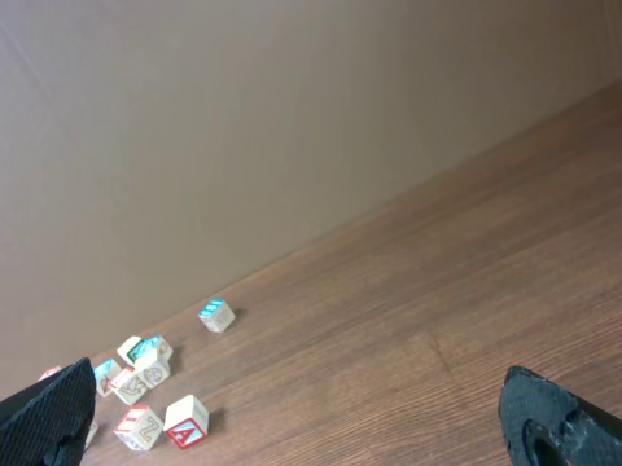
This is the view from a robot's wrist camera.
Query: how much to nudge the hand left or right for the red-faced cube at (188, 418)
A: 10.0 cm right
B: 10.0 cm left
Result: B
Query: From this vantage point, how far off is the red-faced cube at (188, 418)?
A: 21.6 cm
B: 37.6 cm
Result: B
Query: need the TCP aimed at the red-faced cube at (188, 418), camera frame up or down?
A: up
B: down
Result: B
